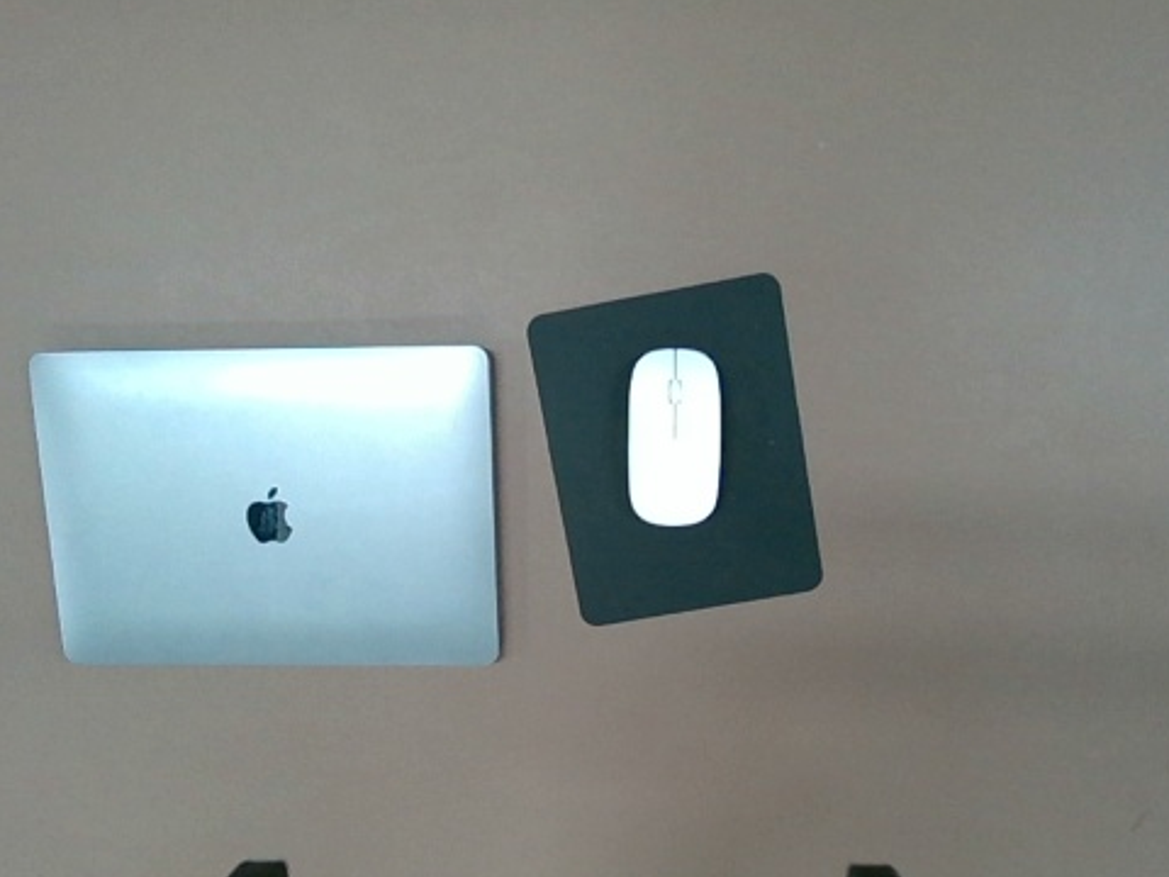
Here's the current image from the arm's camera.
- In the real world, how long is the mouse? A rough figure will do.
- Probably 4 inches.
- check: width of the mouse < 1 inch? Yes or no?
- no
